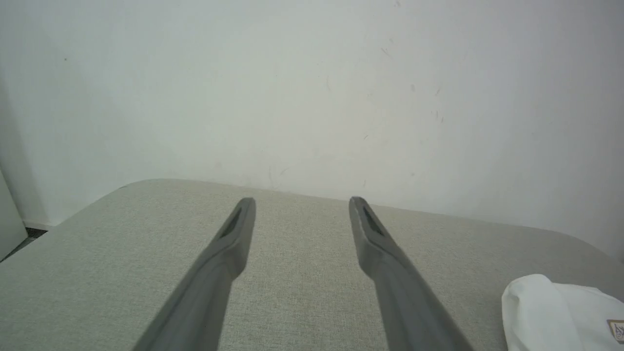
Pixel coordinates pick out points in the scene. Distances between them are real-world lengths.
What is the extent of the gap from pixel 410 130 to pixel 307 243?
0.418 metres

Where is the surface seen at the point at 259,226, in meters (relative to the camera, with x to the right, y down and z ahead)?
(-0.078, 0.087, 0.372)

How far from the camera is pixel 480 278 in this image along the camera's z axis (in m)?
0.322

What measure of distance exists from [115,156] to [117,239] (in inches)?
17.52

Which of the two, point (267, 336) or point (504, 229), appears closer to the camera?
point (267, 336)

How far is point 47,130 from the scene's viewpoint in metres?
0.616

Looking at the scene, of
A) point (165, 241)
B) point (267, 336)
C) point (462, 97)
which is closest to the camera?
point (267, 336)

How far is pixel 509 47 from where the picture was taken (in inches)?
20.47

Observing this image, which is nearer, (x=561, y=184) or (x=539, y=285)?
(x=539, y=285)

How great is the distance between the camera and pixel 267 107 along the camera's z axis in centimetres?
58.5

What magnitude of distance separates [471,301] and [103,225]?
51.2 cm

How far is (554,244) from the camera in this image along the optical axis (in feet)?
1.508

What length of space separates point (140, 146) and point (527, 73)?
0.986 metres

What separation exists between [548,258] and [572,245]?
0.500 ft

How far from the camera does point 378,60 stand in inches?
21.20

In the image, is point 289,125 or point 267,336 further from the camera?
point 289,125

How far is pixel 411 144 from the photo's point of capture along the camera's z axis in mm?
616

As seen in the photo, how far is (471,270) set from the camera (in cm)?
33.5

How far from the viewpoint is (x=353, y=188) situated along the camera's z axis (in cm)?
66.9

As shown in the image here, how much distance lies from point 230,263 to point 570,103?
85.7cm

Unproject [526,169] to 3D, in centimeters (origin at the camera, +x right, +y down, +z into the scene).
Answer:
(59.5, -0.5, 63.5)

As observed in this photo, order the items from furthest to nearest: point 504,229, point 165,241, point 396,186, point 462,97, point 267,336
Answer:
point 396,186
point 462,97
point 504,229
point 165,241
point 267,336

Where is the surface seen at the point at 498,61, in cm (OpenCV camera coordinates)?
(43.6, -25.3, 53.2)
